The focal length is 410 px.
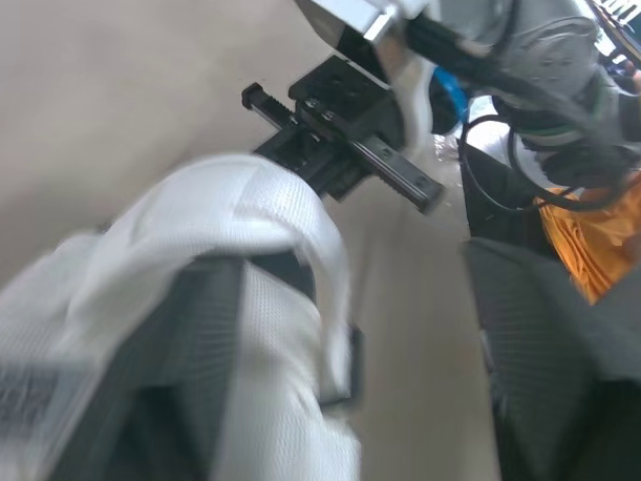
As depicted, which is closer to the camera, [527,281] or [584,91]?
[527,281]

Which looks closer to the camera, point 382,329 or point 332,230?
point 332,230

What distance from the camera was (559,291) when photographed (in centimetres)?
7.3

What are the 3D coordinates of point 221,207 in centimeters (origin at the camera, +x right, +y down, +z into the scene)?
(-2.4, -0.8, 10.2)

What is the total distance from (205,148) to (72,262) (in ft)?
0.337

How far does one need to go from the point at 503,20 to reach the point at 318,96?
0.097 m

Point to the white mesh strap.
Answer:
(258, 228)

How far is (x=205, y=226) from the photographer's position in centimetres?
9.8

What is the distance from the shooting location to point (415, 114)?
16.8 centimetres

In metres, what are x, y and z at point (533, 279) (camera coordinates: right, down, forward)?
(0.040, 0.007, 0.077)

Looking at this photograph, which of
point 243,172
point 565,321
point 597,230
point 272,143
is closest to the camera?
point 565,321

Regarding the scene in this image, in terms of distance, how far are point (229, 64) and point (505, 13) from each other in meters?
0.167

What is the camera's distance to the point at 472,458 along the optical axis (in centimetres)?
19.8

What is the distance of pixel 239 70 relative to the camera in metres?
0.272

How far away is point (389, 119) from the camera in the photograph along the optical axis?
168mm

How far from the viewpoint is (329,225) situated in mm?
121

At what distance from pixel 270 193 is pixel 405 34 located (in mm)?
66

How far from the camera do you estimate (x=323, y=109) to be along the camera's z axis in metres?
0.163
